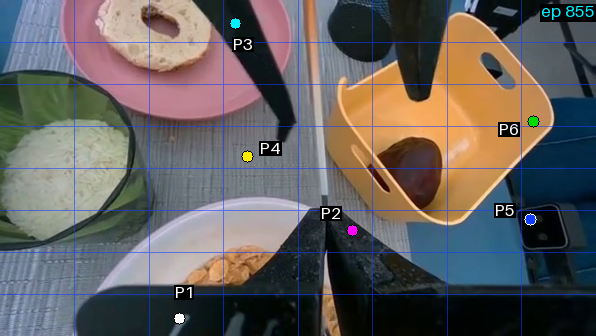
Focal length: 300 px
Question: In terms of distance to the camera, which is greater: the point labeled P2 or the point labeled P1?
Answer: The point labeled P2.

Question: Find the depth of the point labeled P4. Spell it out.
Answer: Twenty-nine centimetres.

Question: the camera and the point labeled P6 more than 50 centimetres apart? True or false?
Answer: False.

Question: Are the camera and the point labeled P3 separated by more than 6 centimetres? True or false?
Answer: True.

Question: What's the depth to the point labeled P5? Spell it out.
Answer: Thirty-one centimetres.

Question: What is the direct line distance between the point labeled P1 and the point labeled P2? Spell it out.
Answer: Six centimetres.

